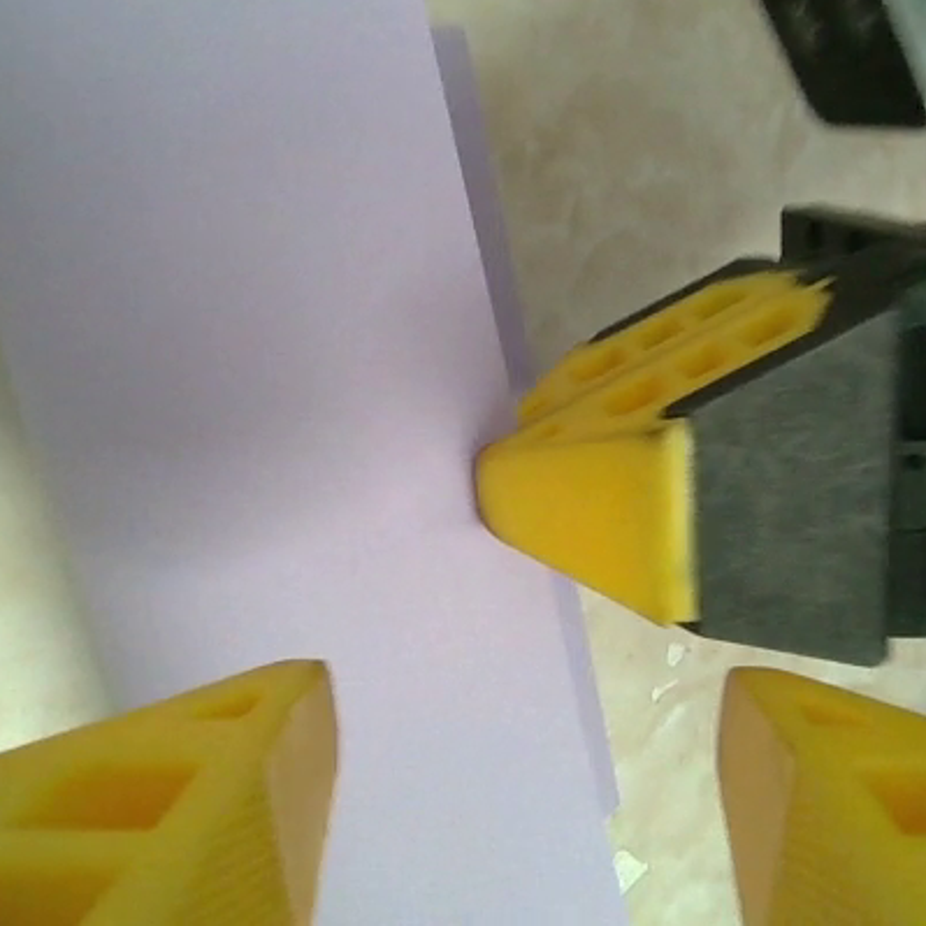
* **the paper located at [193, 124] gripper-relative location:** 5 cm left / 5 cm up / 6 cm forward
